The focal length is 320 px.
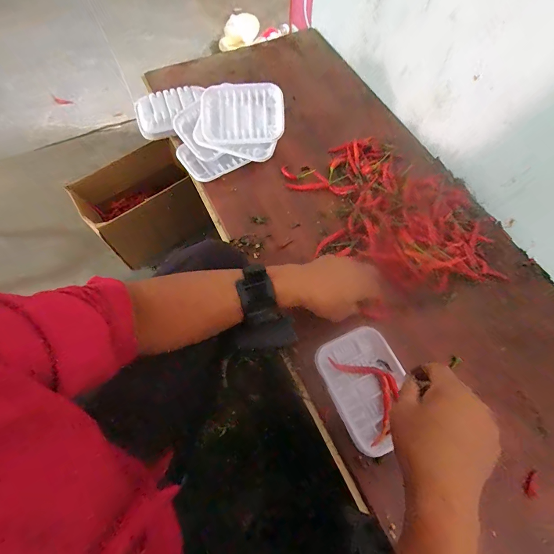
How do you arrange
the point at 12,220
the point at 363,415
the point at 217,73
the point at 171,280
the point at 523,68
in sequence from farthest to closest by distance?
the point at 12,220 → the point at 217,73 → the point at 523,68 → the point at 363,415 → the point at 171,280

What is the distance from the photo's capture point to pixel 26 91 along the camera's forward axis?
109.9cm

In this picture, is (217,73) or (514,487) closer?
(514,487)

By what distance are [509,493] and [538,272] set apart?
0.306m

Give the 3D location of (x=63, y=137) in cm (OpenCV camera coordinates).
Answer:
(-63.9, -41.8, 96.6)

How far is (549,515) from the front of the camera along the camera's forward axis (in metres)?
0.344

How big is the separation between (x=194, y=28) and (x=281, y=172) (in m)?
1.010

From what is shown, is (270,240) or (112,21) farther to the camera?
(112,21)

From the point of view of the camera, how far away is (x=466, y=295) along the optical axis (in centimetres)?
45.2

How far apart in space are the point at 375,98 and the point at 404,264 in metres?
0.403

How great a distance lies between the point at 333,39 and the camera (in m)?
0.708

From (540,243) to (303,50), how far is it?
60.3 cm

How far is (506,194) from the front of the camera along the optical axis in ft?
1.609

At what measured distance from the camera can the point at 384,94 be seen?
2.046 feet

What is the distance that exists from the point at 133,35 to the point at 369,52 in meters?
0.890

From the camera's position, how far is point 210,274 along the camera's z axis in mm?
356

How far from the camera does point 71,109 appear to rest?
1.112 meters

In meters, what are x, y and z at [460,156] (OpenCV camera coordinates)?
(0.310, -0.203, 0.544)

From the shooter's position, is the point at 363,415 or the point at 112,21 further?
the point at 112,21

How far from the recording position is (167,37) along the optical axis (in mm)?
1159

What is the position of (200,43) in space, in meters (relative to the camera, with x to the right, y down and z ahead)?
(-0.281, -0.859, 1.188)

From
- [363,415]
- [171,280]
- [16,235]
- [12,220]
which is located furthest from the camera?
[12,220]

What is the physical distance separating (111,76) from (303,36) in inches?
30.98
